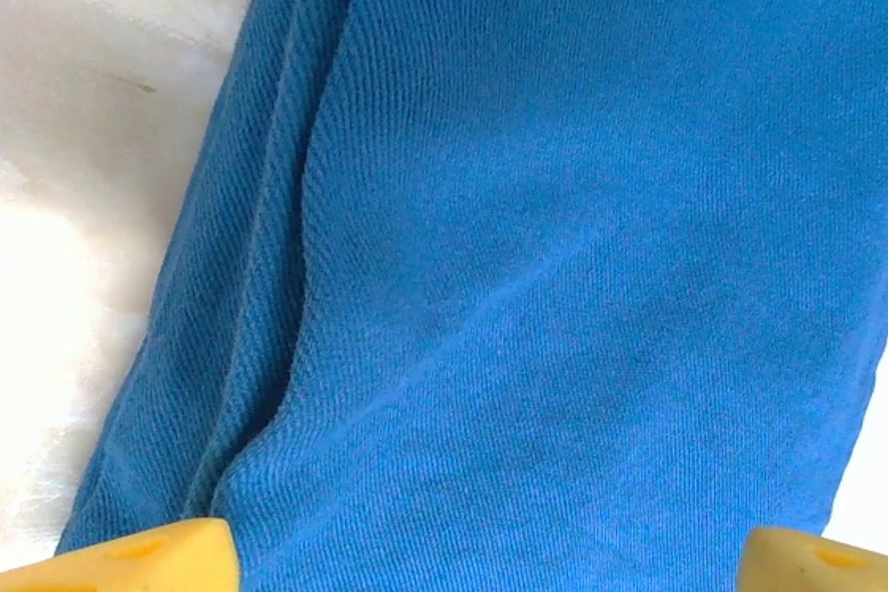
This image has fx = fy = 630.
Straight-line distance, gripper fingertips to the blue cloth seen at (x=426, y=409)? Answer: ~6.6 cm.
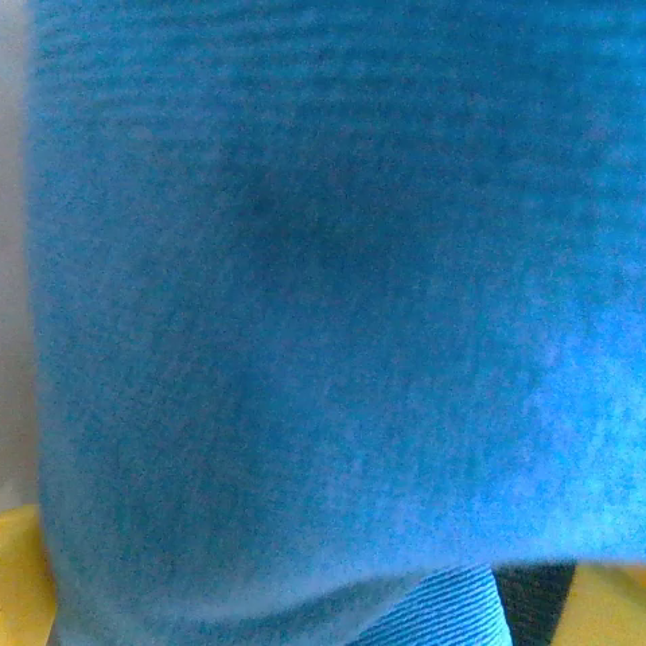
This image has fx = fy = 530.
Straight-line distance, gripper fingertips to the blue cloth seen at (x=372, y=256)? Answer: ~6.0 cm.
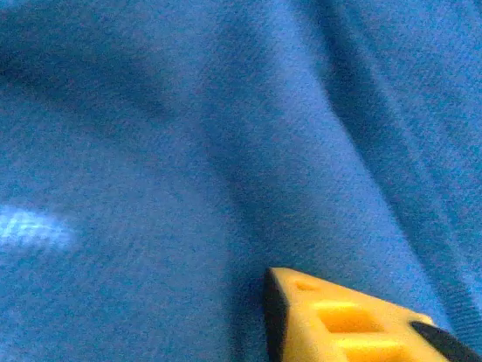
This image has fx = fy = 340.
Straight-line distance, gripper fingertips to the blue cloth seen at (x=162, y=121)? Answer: ~4.6 cm.
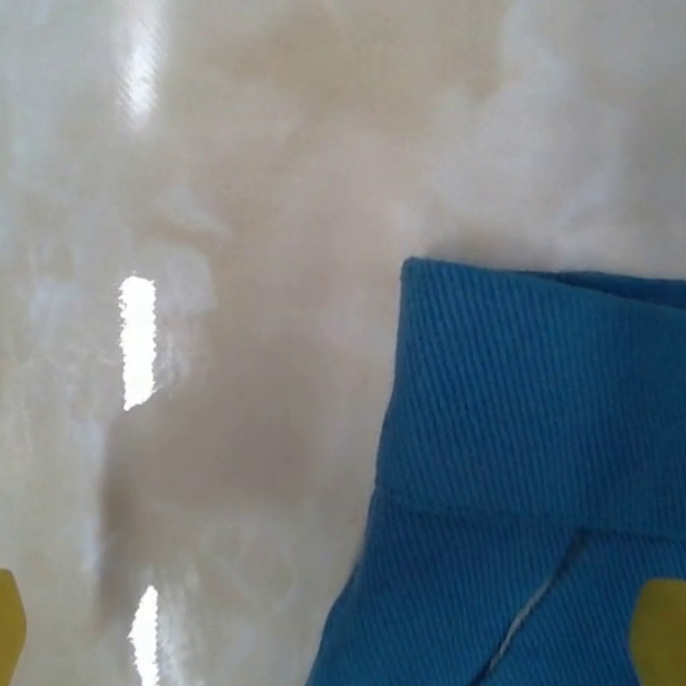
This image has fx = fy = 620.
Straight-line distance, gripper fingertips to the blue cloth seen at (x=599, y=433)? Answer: ~5.4 cm.
